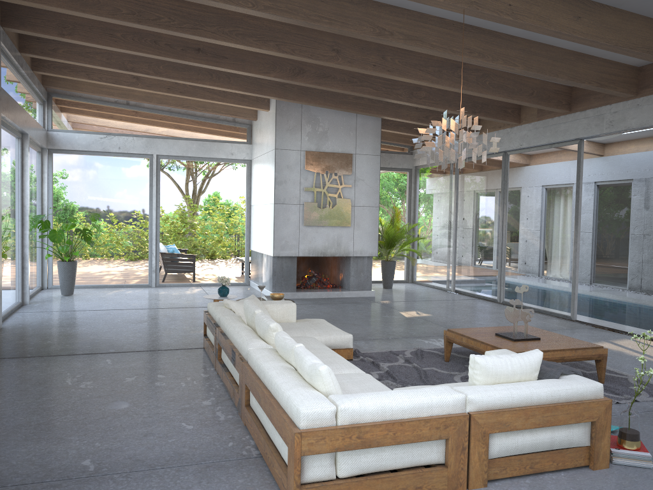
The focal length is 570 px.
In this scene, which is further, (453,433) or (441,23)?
(441,23)

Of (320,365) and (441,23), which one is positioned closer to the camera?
(320,365)

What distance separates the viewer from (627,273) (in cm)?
1274

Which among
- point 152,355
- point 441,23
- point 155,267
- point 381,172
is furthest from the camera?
point 381,172

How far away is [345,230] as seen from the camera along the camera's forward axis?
1055 centimetres

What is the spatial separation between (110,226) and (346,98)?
5326mm

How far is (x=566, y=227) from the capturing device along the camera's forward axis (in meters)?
8.75

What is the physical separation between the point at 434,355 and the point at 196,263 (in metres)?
6.94

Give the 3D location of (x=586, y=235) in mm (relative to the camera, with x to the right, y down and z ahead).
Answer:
(6354, -226, 13793)

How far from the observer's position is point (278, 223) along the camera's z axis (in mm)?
10129

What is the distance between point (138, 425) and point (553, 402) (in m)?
2.71

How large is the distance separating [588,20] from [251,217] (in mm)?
7822

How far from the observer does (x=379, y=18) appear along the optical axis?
241 inches

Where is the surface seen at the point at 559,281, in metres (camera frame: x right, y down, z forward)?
(3.66, 0.57, 8.88)

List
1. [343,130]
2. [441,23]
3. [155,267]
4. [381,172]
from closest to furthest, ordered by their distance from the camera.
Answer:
[441,23] → [343,130] → [155,267] → [381,172]

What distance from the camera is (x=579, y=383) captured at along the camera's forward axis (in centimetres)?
336

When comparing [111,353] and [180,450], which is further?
[111,353]

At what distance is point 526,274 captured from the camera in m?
9.64

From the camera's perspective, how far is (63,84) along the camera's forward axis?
10311 millimetres

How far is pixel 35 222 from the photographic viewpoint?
9566mm

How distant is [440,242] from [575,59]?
565 cm

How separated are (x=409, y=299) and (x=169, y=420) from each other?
7.00 meters

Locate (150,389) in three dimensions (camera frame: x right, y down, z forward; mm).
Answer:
(-1468, 1207, 4726)
